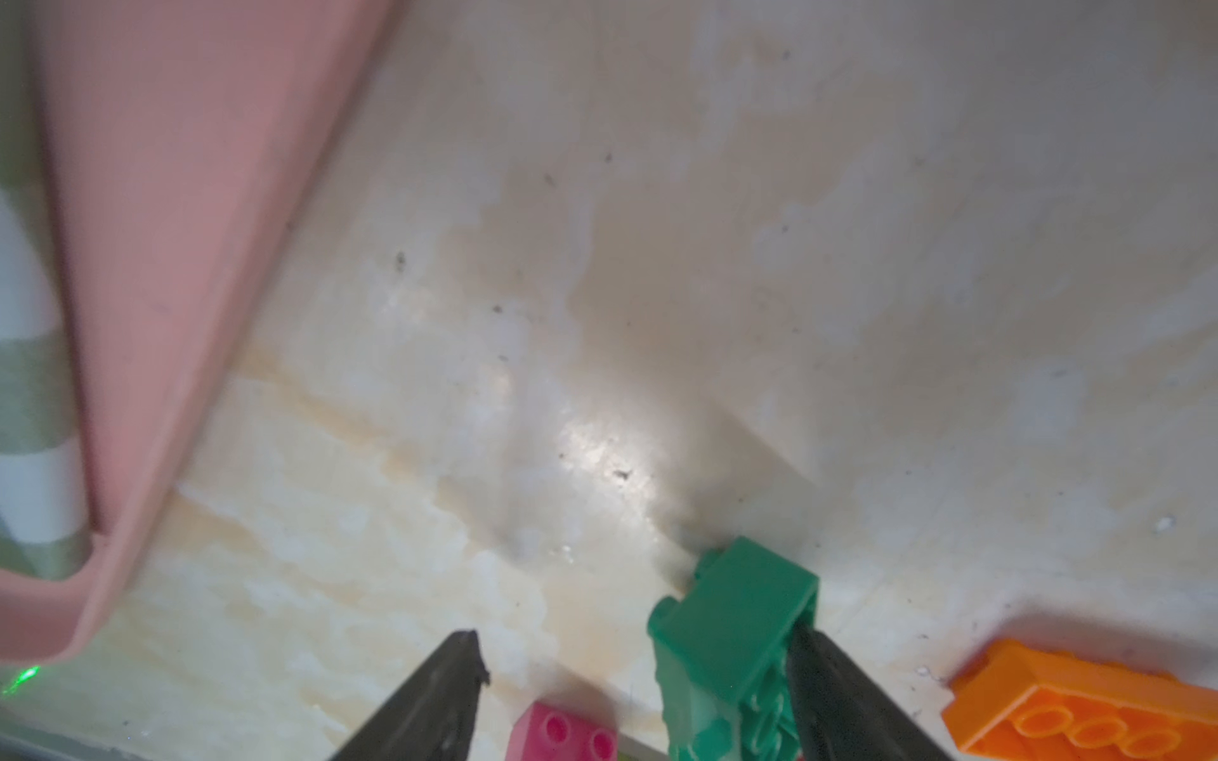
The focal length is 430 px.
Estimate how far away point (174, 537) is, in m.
0.11
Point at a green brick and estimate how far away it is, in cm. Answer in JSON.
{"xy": [720, 635], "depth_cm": 8.6}
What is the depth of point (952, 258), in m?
0.07
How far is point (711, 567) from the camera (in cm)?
9.6
